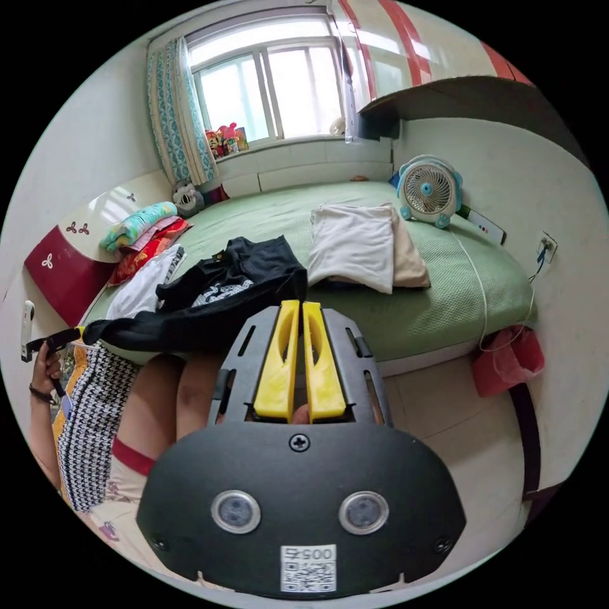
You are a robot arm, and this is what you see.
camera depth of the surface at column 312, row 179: 142.5 centimeters
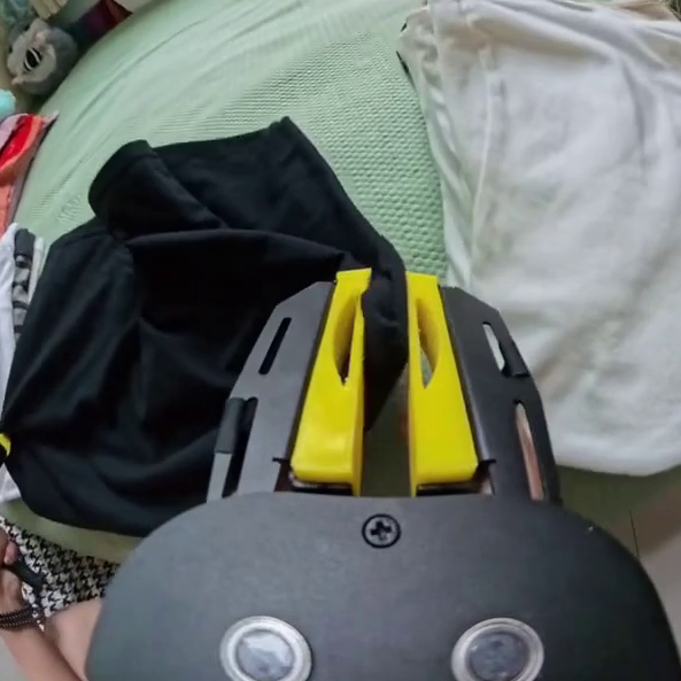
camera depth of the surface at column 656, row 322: 9.8 centimeters
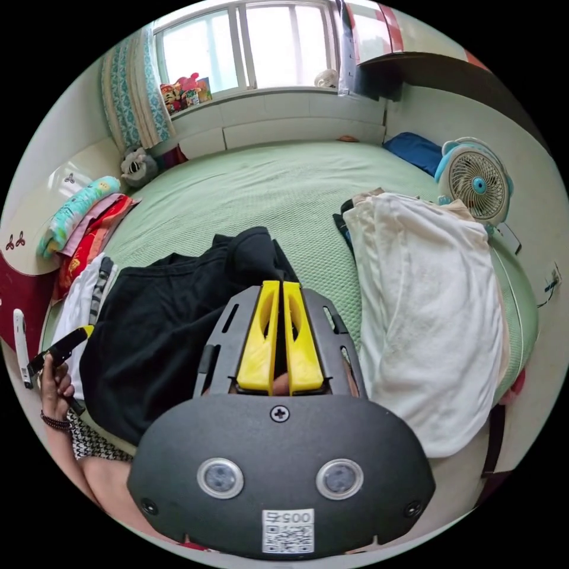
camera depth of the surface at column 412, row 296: 13.4 centimeters
